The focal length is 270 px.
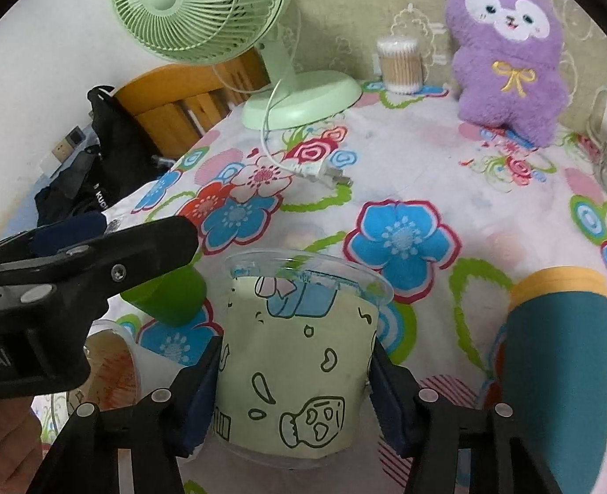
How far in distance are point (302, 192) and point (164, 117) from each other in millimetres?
669

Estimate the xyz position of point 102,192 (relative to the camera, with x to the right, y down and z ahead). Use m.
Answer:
(-0.631, -0.192, 0.677)

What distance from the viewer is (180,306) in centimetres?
17.1

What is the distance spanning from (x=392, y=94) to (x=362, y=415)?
35.8 centimetres

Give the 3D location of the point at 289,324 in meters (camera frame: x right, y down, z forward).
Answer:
(-0.004, 0.024, 0.081)

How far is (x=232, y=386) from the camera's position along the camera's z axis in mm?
77

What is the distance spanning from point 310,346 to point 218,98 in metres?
0.611

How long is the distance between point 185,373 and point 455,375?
0.128 meters

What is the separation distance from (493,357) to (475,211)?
0.107 metres

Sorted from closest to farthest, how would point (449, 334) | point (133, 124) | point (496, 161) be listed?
1. point (449, 334)
2. point (496, 161)
3. point (133, 124)

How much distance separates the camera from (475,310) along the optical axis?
13.1cm

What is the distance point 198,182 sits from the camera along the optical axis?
11.50 inches

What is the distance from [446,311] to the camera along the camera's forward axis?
136mm

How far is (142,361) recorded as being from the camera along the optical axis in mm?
94

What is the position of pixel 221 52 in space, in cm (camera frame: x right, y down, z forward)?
(-8.6, -21.7, 23.3)

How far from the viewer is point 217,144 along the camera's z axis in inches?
13.31

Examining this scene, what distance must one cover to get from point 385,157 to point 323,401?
21.3 centimetres

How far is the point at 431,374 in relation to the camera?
119mm

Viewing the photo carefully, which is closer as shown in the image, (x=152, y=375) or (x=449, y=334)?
(x=152, y=375)

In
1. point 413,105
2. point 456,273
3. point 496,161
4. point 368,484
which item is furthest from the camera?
point 413,105

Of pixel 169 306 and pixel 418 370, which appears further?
pixel 169 306

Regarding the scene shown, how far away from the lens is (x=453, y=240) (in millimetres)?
163

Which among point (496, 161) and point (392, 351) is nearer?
point (392, 351)
